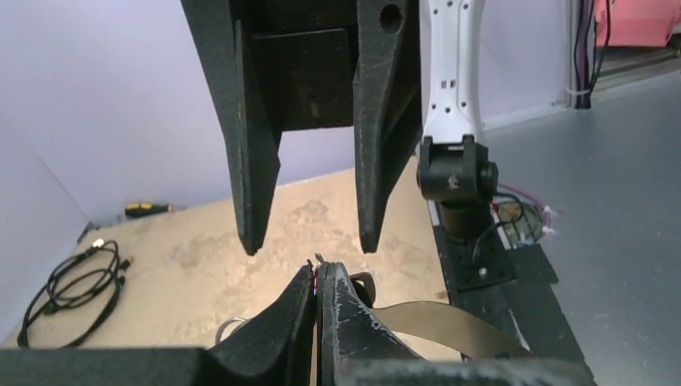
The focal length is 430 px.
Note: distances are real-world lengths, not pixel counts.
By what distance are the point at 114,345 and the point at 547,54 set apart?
823 mm

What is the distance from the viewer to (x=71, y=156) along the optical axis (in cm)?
87.4

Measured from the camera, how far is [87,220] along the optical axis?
964mm

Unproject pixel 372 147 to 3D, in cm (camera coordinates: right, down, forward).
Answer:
(1.1, -1.5, 14.3)

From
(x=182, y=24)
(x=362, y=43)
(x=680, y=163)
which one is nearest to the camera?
(x=362, y=43)

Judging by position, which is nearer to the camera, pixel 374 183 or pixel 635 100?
pixel 374 183

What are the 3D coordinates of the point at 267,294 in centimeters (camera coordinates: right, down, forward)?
(-10.3, 14.4, 60.5)

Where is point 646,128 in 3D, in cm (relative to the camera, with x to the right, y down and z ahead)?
(46.7, -9.9, 64.2)

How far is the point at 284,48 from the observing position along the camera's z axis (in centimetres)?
16.9

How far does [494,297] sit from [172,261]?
52.7 centimetres

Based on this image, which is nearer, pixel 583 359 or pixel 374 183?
pixel 374 183

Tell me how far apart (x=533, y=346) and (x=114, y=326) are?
581 millimetres

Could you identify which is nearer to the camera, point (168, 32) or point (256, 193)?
point (256, 193)

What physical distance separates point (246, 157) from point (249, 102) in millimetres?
21

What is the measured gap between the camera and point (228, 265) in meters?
0.681

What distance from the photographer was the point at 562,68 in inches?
28.90

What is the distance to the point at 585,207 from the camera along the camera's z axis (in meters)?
0.548

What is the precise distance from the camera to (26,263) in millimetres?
790

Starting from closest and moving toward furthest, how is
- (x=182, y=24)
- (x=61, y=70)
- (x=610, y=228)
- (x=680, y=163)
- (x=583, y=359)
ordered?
1. (x=583, y=359)
2. (x=610, y=228)
3. (x=680, y=163)
4. (x=182, y=24)
5. (x=61, y=70)

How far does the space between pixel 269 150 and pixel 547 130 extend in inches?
26.17

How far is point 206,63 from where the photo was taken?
0.505ft

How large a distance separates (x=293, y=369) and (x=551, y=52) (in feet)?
2.587

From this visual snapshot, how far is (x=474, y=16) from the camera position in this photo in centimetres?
46.5
